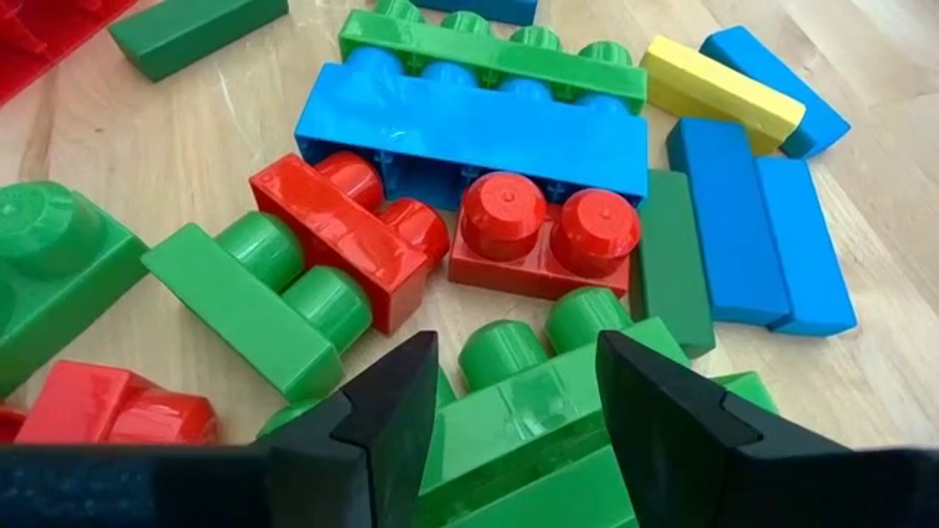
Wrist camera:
[request] Suppose the red two-stud block at (536, 250) gets packed so it sits right over the green block at (69, 251). In the photo, does the red two-stud block at (536, 250) move right or left?
A: left B: right
[reply] A
[request] If the photo were rotated 90 degrees clockwise, which would be further left: the long blue brick at (709, 145) or the red two-stud block at (536, 250)?
A: the long blue brick B: the red two-stud block
[reply] B
[request] If the picture were rotated 270 degrees clockwise, would the long blue brick at (709, 145) appear above or below the red two-stud block at (536, 250)?
A: below B: above
[reply] B
[request] If the arms must not cross, with one working from the image's left and the other from its right, which object goes to the left arm, the green block at (69, 251) or the long blue brick at (709, 145)?
A: the green block B: the long blue brick
[reply] A
